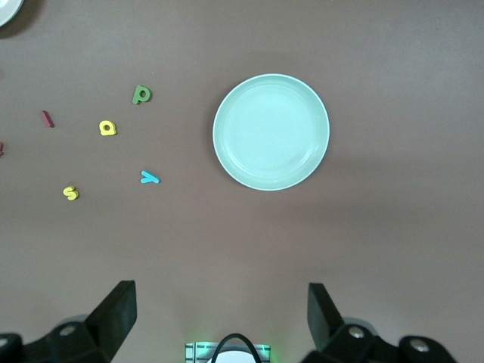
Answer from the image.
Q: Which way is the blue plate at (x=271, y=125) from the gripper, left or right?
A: Right
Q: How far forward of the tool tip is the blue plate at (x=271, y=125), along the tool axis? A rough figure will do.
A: 14in
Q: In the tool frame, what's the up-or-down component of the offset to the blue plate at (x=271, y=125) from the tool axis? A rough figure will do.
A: Up 5in
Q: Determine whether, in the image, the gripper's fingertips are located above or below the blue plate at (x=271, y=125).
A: Below
